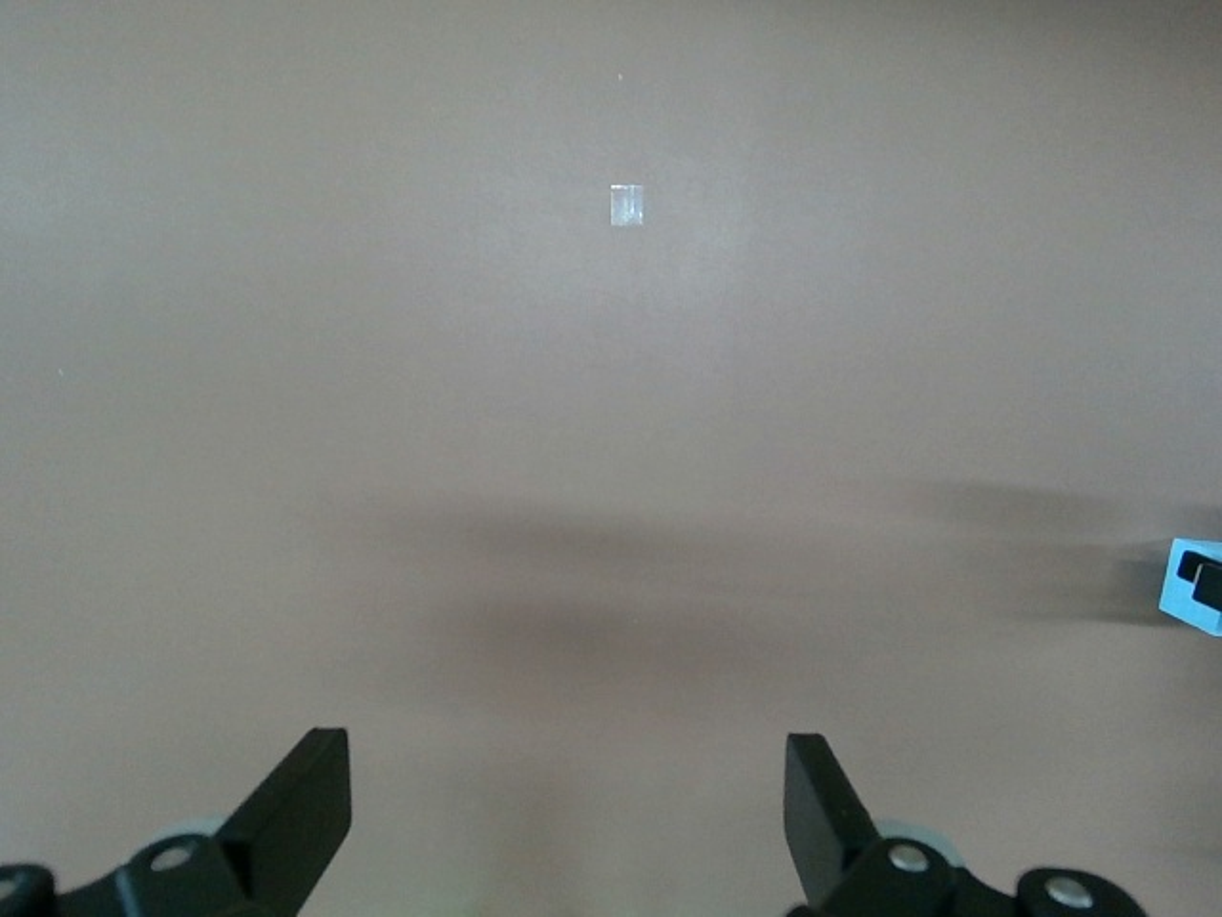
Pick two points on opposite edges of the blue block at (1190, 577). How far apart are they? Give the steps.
Real span: about 6.3 cm
Endpoints: (1190, 541), (1190, 623)
Apparent span = 623 - 541 = 82 px
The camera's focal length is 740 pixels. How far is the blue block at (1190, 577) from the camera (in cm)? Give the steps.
Distance = focal length * real span / apparent span = 740 * 6.3 / 82 = 56.9 cm
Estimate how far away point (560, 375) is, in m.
0.584
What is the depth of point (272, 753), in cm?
64.4
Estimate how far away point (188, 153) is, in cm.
56.3
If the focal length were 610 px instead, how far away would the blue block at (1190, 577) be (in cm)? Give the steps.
Distance = focal length * real span / apparent span = 610 * 6.3 / 82 = 46.9 cm
